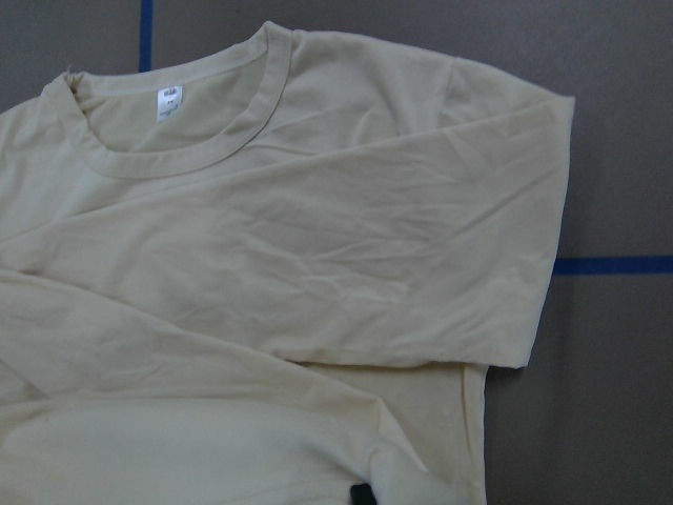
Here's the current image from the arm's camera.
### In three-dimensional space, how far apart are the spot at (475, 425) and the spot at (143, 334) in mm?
around 228 mm

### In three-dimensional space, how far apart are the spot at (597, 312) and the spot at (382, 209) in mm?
around 140 mm

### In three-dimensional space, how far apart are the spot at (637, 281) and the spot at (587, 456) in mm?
around 104 mm

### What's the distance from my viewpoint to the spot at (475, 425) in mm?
around 288 mm

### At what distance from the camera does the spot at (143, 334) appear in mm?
around 339 mm

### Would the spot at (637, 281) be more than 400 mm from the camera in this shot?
no

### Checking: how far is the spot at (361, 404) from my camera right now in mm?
around 302 mm

